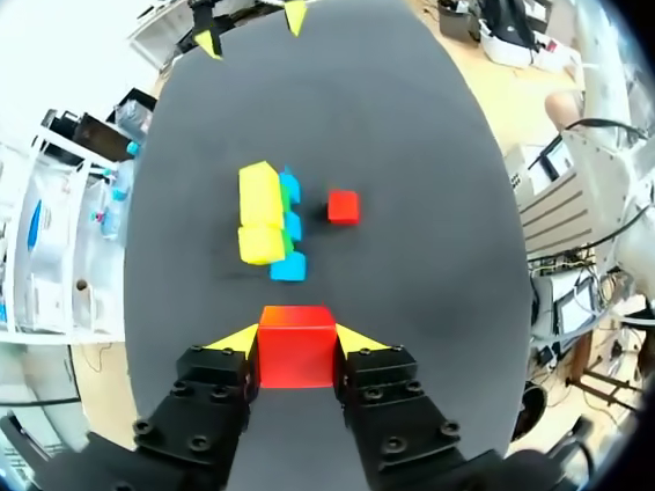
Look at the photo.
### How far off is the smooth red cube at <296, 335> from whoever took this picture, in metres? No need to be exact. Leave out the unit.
0.09

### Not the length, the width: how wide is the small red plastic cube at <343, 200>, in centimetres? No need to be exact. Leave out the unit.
3

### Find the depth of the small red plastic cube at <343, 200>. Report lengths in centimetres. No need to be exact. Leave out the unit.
26

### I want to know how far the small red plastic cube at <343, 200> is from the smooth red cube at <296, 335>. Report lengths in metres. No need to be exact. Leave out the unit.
0.20

